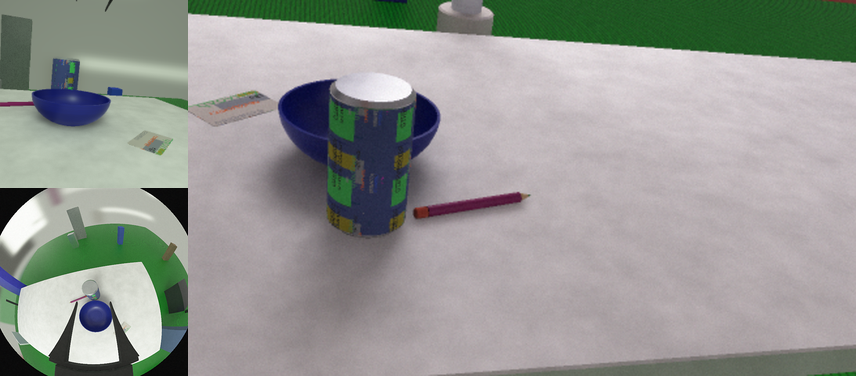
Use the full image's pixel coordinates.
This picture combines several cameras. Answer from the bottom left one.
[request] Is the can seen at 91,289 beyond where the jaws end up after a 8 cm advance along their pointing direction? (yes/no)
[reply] Yes
